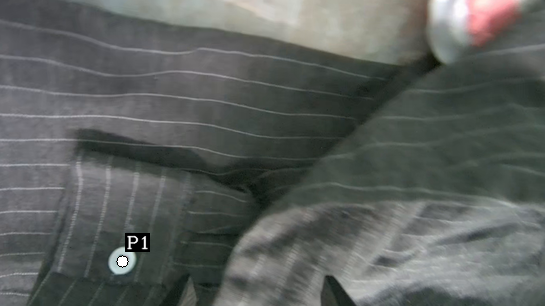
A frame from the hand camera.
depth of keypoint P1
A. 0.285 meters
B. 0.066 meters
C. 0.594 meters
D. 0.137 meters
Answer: D
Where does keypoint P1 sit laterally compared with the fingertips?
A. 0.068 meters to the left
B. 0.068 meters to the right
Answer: A
